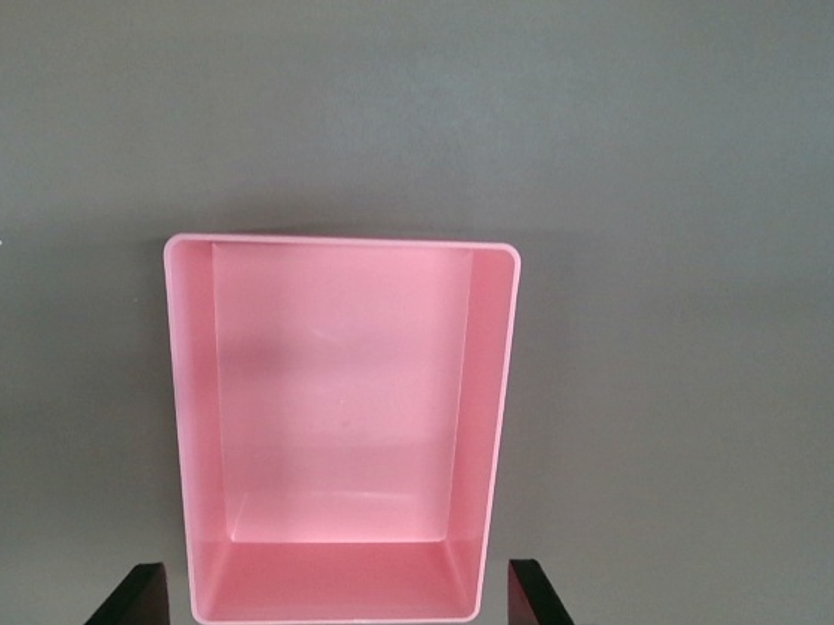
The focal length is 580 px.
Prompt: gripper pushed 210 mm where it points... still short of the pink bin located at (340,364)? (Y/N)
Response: Y

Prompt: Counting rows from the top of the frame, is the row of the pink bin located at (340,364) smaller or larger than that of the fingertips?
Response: smaller

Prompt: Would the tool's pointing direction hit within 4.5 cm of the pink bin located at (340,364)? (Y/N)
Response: Y

